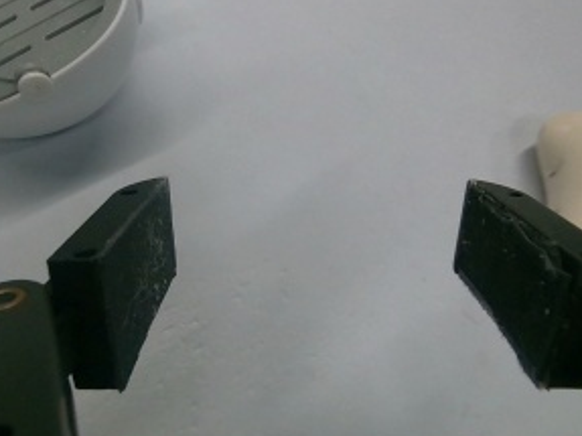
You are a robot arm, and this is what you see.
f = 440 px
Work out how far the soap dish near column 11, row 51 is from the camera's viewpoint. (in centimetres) Around 15.4 cm.
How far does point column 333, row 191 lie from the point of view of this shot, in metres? Around 0.186 m.
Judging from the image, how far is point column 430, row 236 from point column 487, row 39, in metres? Around 0.135 m.
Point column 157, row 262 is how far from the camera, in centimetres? Around 9.7 cm.
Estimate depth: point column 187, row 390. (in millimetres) Around 143 mm.
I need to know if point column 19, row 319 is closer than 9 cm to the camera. Yep.
